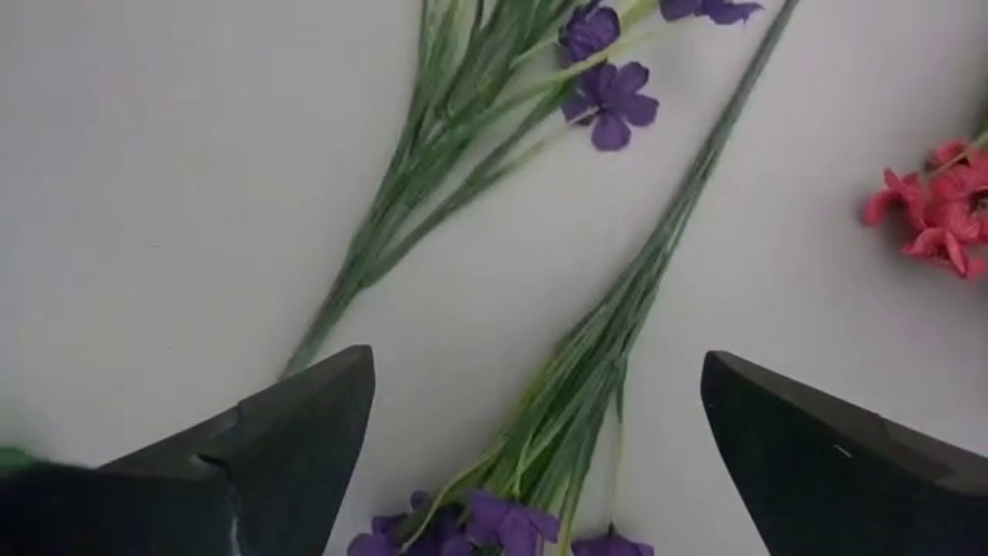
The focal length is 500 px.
Question: How far is the fingertip position from the red flower sprig at pixel (945, 207)? Roughly is fine. Answer in a sentence.
Answer: The red flower sprig at pixel (945, 207) sits 190 mm from the gripper's fingertips.

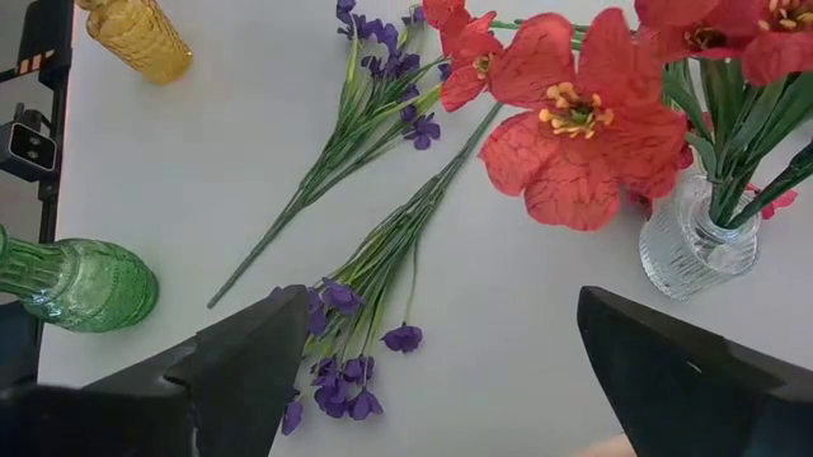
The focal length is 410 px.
Question: How far is the fingertip position from the green vase at pixel (83, 284)? Roughly is fine. Answer in a sentence.
Answer: The green vase at pixel (83, 284) sits 318 mm from the gripper's fingertips.

